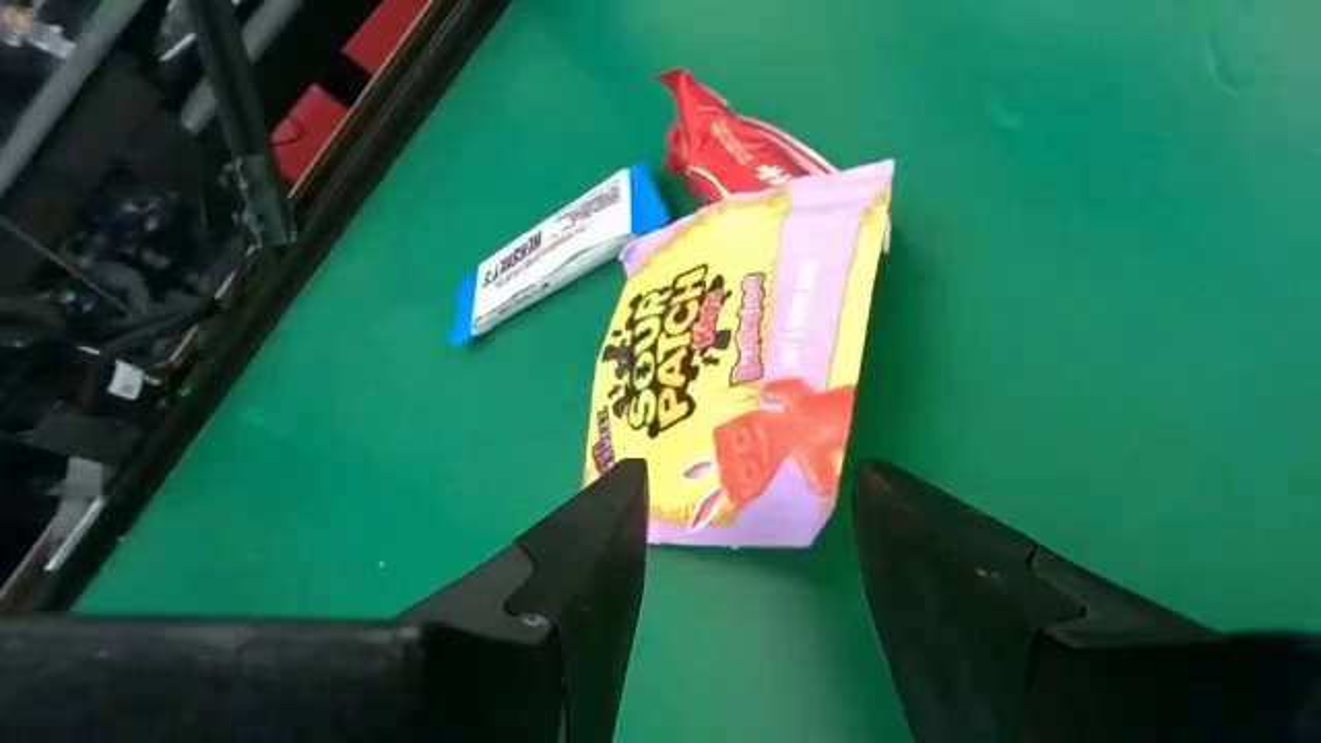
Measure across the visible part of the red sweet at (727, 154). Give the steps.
Real span ~ 2.5 cm
Edges: (698, 203), (750, 119)
Apparent span = sqrt((750 - 698)**2 + (203 - 119)**2) = 99 px
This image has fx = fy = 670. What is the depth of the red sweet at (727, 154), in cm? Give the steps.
Depth = focal length * real span / apparent span = 670 * 2.5 / 99 = 16.9 cm
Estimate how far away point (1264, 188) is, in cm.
10.6
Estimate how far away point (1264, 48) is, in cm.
11.6
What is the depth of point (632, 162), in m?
0.225
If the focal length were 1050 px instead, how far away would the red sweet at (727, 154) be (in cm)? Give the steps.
Depth = focal length * real span / apparent span = 1050 * 2.5 / 99 = 26.5 cm
